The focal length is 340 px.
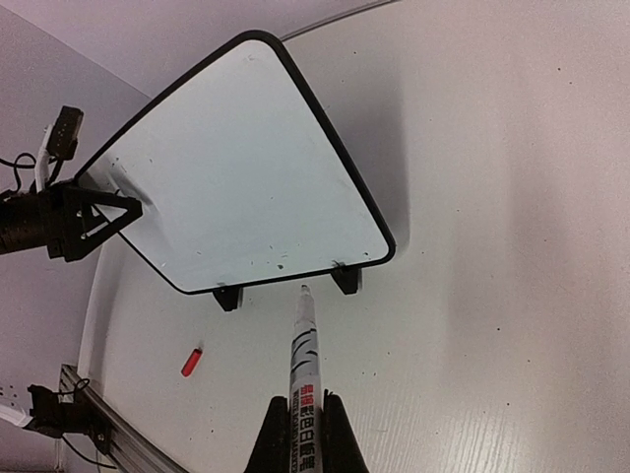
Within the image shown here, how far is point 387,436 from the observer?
25.7 cm

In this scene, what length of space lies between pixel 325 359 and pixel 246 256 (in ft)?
0.42

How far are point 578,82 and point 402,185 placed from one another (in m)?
0.22

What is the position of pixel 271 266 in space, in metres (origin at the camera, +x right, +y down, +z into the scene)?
(-0.036, 0.028, 0.333)

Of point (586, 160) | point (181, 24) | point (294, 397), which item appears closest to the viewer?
point (294, 397)

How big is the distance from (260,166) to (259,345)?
210 mm

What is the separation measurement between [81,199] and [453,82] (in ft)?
1.33

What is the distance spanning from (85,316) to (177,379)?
45.5 cm

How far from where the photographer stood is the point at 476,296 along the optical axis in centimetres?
25.5

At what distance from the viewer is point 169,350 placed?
1.490 feet

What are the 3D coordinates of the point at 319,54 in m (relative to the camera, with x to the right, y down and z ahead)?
(0.018, -0.285, 0.474)

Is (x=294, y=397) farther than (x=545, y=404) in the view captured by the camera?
No

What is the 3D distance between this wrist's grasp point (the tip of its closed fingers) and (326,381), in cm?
23.0

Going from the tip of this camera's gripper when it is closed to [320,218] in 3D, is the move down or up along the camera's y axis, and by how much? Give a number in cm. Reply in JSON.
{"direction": "up", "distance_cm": 6.7}

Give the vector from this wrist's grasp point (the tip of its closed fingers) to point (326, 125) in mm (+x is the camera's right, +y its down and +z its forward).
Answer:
(10, -125, 120)

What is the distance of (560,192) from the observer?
0.768ft

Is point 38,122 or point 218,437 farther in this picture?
point 38,122

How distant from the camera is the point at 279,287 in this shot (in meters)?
0.38

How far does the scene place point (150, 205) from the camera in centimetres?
31.5

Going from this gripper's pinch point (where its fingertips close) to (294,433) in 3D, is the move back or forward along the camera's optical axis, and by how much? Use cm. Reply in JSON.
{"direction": "back", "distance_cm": 1.9}

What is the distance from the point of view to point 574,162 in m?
0.23

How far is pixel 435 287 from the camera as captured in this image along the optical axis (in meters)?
0.28

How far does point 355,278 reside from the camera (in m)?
0.31

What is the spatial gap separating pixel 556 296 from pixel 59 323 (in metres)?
0.90

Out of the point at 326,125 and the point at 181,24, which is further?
the point at 181,24

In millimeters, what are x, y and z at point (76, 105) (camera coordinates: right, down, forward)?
(-577, -330, 665)

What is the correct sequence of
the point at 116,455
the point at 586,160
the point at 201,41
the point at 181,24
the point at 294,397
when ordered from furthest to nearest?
the point at 201,41
the point at 181,24
the point at 116,455
the point at 586,160
the point at 294,397
